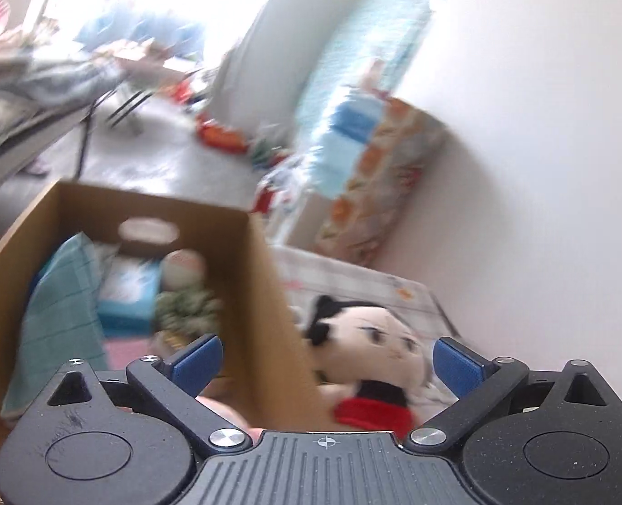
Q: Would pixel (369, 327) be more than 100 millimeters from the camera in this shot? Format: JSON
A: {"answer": true}
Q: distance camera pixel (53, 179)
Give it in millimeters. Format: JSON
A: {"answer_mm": 1148}
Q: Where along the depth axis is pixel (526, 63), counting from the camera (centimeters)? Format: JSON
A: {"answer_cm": 72.3}
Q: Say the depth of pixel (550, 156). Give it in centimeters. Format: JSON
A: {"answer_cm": 63.8}
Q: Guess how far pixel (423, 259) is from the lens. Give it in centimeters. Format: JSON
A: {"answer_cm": 97.3}
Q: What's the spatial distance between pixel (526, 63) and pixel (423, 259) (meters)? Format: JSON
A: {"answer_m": 0.679}
